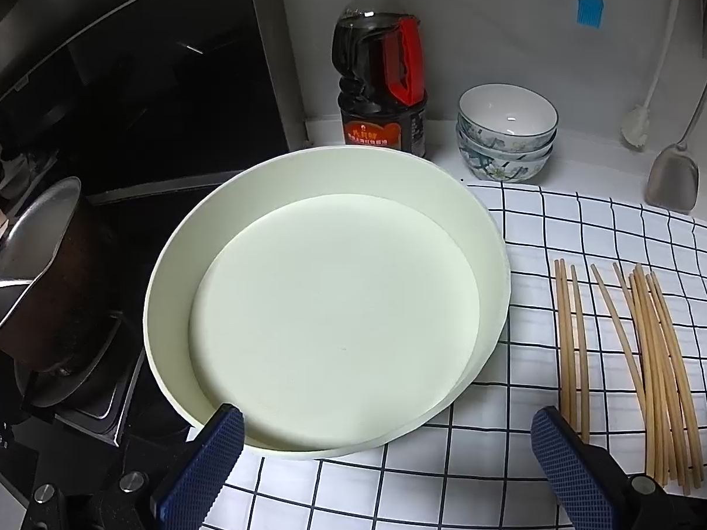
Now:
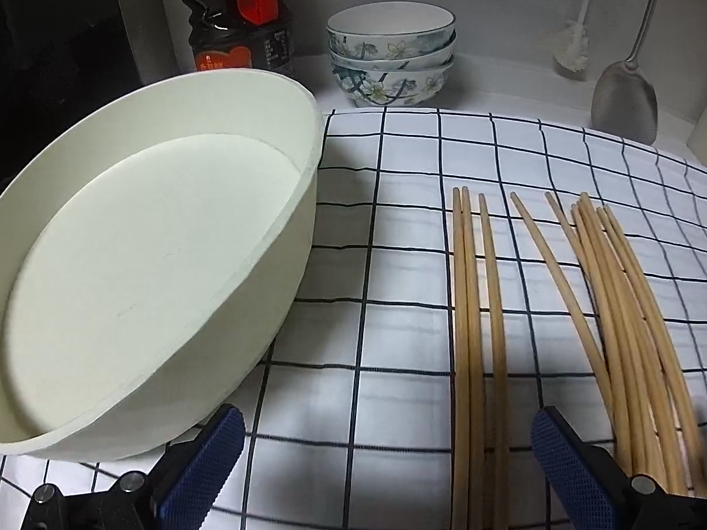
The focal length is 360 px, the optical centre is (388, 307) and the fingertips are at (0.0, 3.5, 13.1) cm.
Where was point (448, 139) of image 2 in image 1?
[549, 218]
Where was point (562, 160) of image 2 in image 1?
[625, 234]
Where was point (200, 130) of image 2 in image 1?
[362, 191]
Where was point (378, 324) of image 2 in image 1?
[516, 358]
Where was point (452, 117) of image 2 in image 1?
[551, 196]
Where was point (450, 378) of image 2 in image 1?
[558, 391]
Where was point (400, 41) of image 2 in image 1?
[523, 141]
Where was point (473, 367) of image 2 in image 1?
[571, 385]
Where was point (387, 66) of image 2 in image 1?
[509, 157]
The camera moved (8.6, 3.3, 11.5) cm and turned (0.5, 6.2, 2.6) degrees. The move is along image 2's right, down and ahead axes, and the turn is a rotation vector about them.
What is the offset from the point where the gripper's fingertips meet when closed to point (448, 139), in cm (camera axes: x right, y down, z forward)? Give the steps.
Same point in image 1: (549, 218)
Lens distortion: significant, but it mostly cancels in the depth
Corrected for the turn = (549, 218) rotated by (-0.5, -6.2, -2.6) degrees = (500, 219)
Shift in y = 219 − 139 = 80 px
Pixels from centre = 219 − 307 = -88 px
Depth = (focal length × move down − pixels from centre × move ahead) ÷ shift = (360 × 3.3 − (-88) × 11.5) ÷ 80 = (1188 − (-1012)) ÷ 80 = 2200 ÷ 80 = 27.5 cm
Right of the camera ≈ 5.1 cm
Down from the camera ≈ -14.1 cm
From the fingertips = (right, down, depth) − fingertips = (5.1, -14.1, 27.5) − (0.0, 3.5, 13.1) = (5.1, -17.6, 14.4) cm
Would the fingertips close on that exact spot? no
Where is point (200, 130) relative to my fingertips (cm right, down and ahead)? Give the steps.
Same point in image 1: (362, 191)
Lens distortion: too large to triangulate
Estimated depth ≈ 24.6 cm
Right of the camera ≈ -15.9 cm
Down from the camera ≈ -15.0 cm
From the fingertips = (right, down, depth) − fingertips = (-15.9, -15.0, 24.6) − (0.0, 3.5, 13.1) = (-15.9, -18.5, 11.5) cm
Would the fingertips close on that exact spot? no
